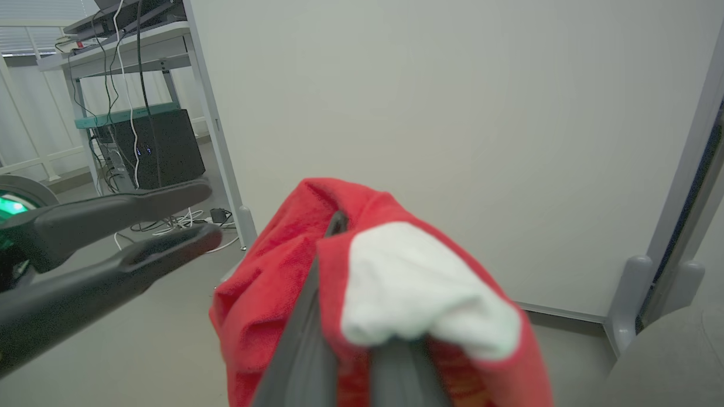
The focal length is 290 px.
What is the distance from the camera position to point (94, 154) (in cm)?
151.7

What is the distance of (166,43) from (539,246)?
1224 millimetres

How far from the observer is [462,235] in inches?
25.81

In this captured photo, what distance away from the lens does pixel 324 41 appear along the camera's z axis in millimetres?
585

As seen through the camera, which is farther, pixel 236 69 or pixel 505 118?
pixel 236 69

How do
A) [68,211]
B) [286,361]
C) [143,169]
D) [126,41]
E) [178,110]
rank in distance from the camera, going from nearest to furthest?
[286,361] → [68,211] → [126,41] → [143,169] → [178,110]

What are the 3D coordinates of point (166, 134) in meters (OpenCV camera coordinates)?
(-1.270, -0.444, 1.805)

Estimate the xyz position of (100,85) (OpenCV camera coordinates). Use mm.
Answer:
(-1390, -630, 1437)

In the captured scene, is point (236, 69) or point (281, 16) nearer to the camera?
point (281, 16)

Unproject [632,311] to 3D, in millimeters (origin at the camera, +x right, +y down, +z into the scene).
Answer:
(568, 226, 584)

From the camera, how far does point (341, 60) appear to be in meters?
0.589

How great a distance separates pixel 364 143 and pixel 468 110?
0.746 feet

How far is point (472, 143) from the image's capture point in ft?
1.853

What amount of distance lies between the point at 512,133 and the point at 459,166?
112 millimetres

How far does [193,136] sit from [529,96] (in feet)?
7.084

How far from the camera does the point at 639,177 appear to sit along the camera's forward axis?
485 millimetres

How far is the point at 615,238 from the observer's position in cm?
54.0

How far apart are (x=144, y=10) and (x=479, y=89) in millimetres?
1047

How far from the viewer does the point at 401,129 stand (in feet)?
1.983

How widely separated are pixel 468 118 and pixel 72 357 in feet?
3.745

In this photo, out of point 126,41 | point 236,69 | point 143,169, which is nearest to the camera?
point 236,69

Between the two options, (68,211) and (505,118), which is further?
(505,118)

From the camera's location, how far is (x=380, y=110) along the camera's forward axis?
604mm
